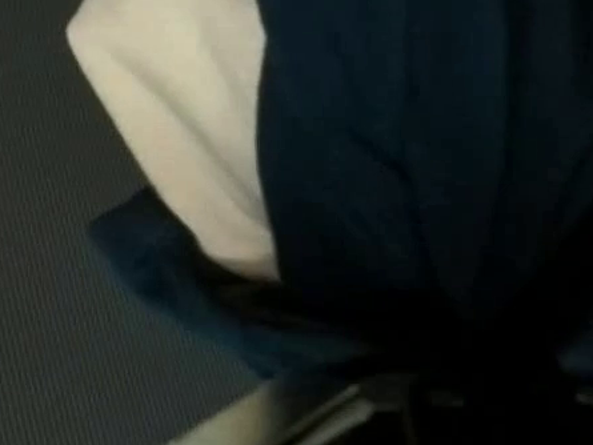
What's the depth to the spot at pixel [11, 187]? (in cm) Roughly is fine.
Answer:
About 38 cm.
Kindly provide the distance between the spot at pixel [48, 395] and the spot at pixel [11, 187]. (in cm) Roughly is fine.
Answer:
About 8 cm.
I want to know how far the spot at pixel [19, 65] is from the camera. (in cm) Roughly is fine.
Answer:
About 40 cm.
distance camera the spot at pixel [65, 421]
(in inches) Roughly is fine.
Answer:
About 15 in.
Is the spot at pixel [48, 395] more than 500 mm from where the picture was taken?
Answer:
No.
